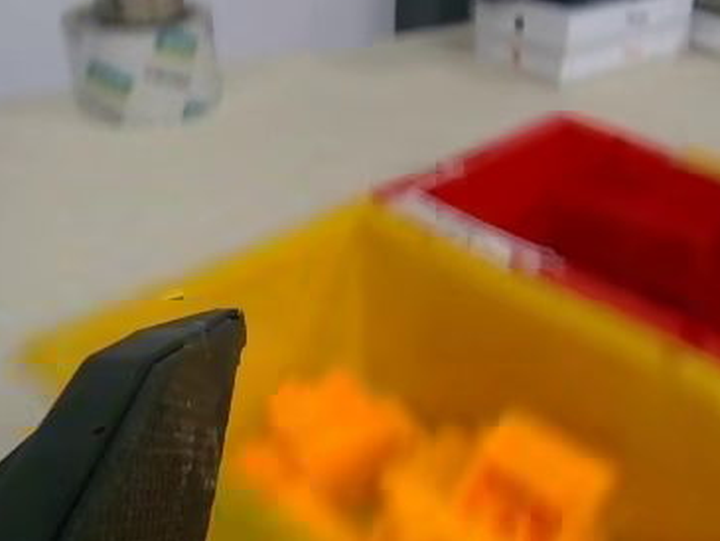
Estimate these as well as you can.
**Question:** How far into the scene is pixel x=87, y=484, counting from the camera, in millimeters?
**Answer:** Around 64 millimeters.

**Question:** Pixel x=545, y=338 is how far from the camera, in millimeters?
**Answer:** Roughly 214 millimeters from the viewpoint.

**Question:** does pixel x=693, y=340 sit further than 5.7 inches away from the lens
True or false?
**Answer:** true

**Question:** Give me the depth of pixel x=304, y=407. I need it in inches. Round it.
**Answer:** Pixel x=304, y=407 sits about 10 inches away.

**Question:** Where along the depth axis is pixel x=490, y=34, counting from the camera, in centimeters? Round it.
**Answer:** I'd estimate 63 centimeters.

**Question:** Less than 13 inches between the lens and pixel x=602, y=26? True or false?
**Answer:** false

